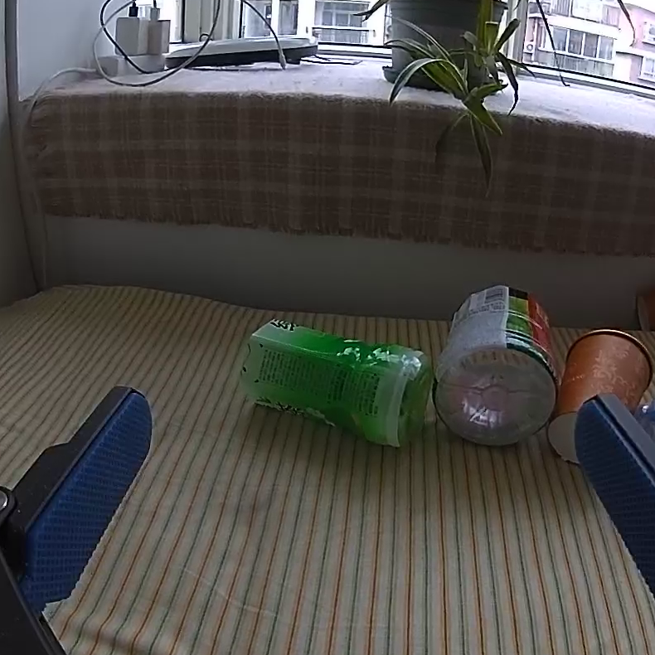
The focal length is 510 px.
Q1. Which of the orange paper cup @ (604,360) or the green bottle @ (368,390) would come nearer the other if slid leftward in the camera's view?
A1. the orange paper cup

Q2. Asked to hand over the left-hand one of the two as seen in the picture, which would you give, the green bottle @ (368,390) or the orange paper cup?
A2. the green bottle

